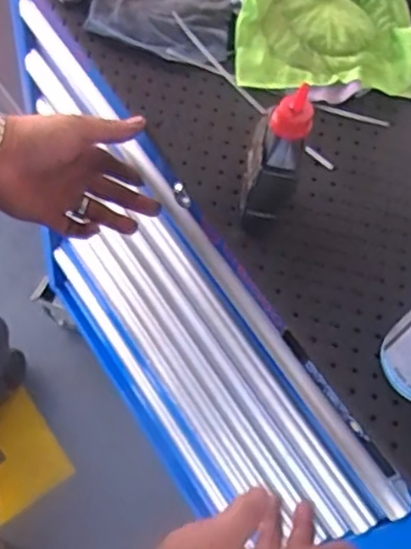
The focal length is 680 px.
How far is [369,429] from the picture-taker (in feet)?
1.62

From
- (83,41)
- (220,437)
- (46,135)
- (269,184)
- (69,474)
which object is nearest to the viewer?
(269,184)

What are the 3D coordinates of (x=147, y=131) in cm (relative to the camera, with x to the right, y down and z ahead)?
(-5.1, -12.4, 58.6)

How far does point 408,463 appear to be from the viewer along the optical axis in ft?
1.58

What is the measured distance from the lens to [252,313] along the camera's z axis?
1.889 feet

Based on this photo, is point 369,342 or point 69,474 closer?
point 369,342

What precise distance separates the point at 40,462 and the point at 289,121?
111.4 centimetres

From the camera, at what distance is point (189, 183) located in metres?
0.57

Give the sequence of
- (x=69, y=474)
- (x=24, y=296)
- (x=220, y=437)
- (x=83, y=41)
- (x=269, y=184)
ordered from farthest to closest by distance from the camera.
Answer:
(x=24, y=296), (x=69, y=474), (x=220, y=437), (x=83, y=41), (x=269, y=184)

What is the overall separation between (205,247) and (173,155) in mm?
85

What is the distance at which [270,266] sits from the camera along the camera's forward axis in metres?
0.54

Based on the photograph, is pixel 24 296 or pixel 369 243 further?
pixel 24 296

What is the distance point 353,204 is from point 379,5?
0.738ft

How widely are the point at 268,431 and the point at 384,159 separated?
29.1 centimetres

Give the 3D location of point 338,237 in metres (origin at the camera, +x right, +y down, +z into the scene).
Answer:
(0.108, -0.031, 0.563)

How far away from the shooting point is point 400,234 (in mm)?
567

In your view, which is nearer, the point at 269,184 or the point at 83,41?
the point at 269,184

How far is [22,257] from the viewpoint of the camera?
158.0cm

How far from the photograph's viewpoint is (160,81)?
0.61 metres

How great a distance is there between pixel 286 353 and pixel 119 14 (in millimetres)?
348

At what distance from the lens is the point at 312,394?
55.6 centimetres

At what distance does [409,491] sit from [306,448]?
143 mm

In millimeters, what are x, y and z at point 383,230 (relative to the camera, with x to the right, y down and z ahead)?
(145, -36, 567)
